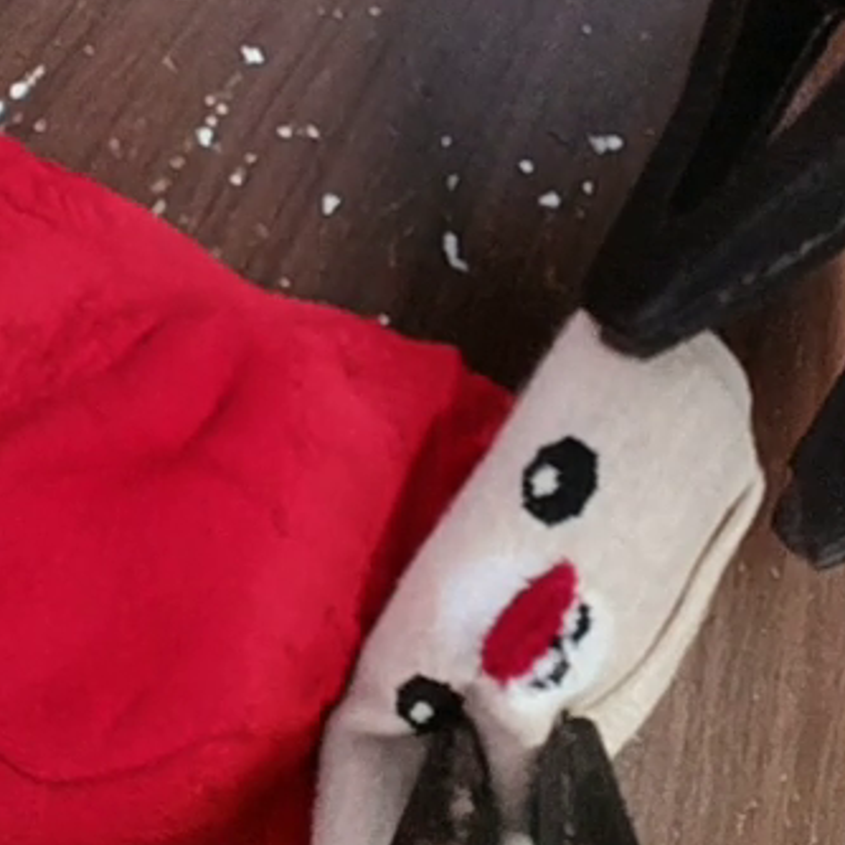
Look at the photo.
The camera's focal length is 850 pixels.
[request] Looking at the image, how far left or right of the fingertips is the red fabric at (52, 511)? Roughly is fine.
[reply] 48 millimeters to the left
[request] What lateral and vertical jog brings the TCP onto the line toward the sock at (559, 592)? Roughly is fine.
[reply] 5 millimeters to the right, 25 millimeters up
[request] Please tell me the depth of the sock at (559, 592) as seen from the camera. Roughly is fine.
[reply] roughly 86 millimeters
